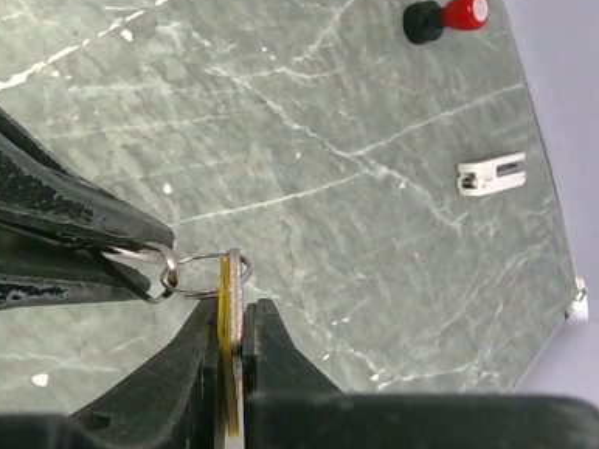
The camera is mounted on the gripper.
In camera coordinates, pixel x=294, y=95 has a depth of 526 millimetres.
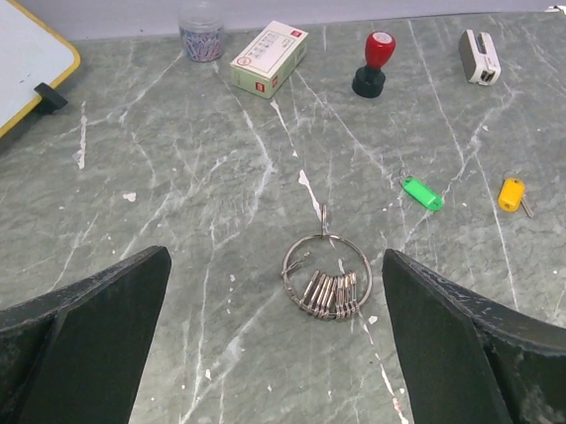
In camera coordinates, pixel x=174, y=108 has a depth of 463 millimetres.
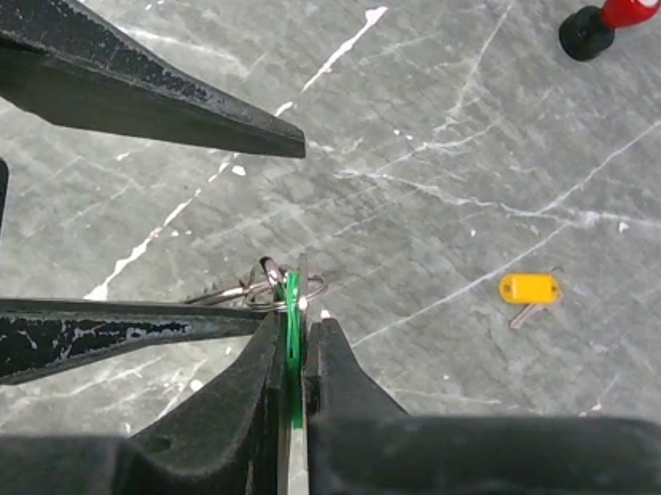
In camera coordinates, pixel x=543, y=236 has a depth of 484 millimetres.
